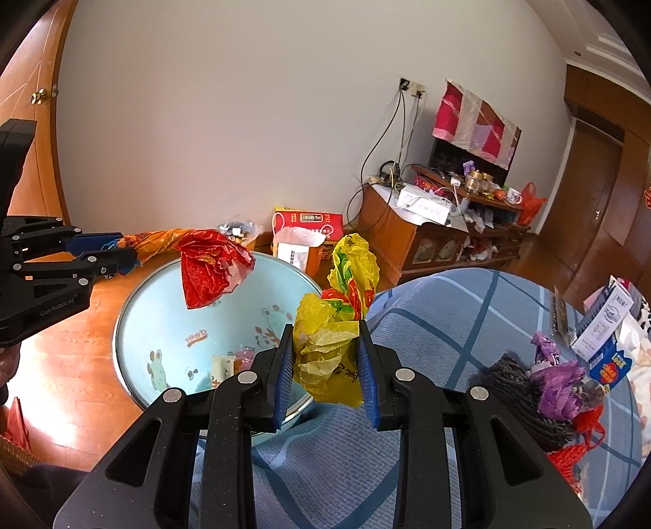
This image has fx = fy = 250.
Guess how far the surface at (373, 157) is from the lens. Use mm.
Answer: 1333 mm.
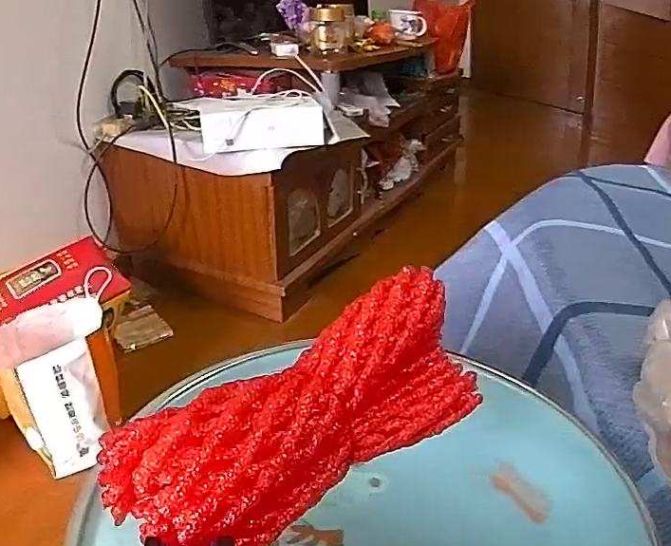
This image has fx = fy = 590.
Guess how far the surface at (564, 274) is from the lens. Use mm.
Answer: 335 mm.
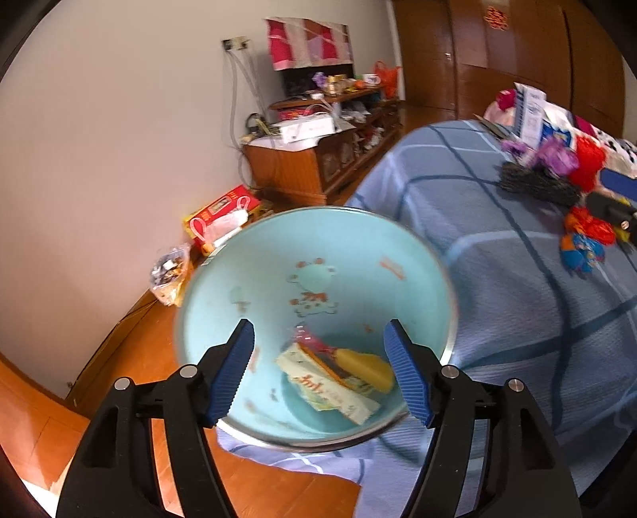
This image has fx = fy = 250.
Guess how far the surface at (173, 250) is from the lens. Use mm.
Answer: 1009 mm.
